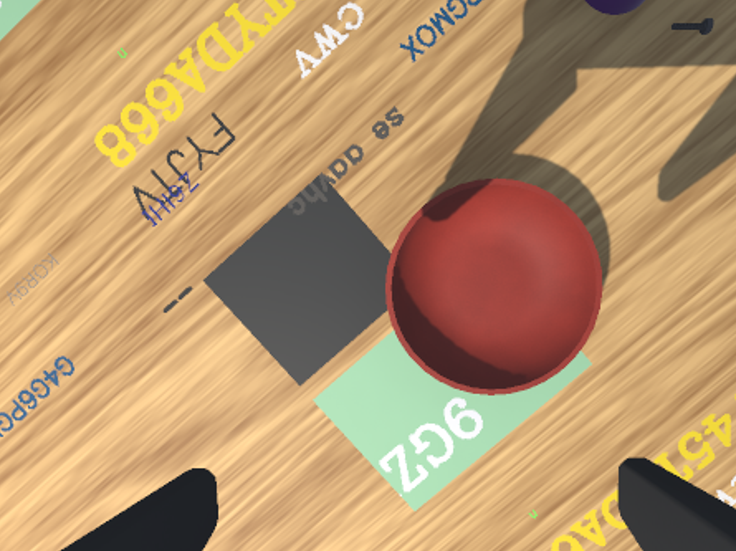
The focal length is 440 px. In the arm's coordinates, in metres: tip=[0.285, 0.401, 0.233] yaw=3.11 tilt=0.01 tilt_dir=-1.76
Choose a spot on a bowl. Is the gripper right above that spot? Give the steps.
Bowl: pixel (493, 287)
Going straight down, the gripper lands at: (413, 355)
Gap right in the picture ≈ 0.046 m
Gap up in the picture ≈ 0.037 m
Picture right, in the arm's axes = (cos(yaw), sin(yaw)) = (cos(3.11), sin(3.11)) = (-1.000, 0.032)
Picture up, in the arm's axes = (-sin(yaw), cos(yaw)) = (-0.032, -1.000)
Move = gap right · picture right + gap up · picture up = 0.046 · (-1.000, 0.032) + 0.037 · (-0.032, -1.000) = (-0.047, -0.036) m
Target = tip + move = (0.285, 0.401) + (-0.047, -0.036) = (0.238, 0.365) m
Length of the move = √((-0.047)² + (-0.036)²) = 0.059 m
Lined up (within 0.02 m)? 0.059 ≥ 0.02, so no
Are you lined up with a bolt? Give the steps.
Bolt: pixel (702, 27)
Going straight down, the gripper lands at: (413, 355)
Gap right in the picture ≈ 0.157 m
Gap up in the picture ≈ 0.172 m
Picture right, in the arm's axes = (cos(yaw), sin(yaw)) = (cos(3.11), sin(3.11)) = (-1.000, 0.032)
Picture up, in the arm's axes = (-sin(yaw), cos(yaw)) = (-0.032, -1.000)
Move = gap right · picture right + gap up · picture up = 0.157 · (-1.000, 0.032) + 0.172 · (-0.032, -1.000) = (-0.163, -0.167) m
Target = tip + move = (0.285, 0.401) + (-0.163, -0.167) = (0.122, 0.234) m
Length of the move = √((-0.163)² + (-0.167)²) = 0.233 m
Lined up (within 0.02 m)? 0.233 ≥ 0.02, so no
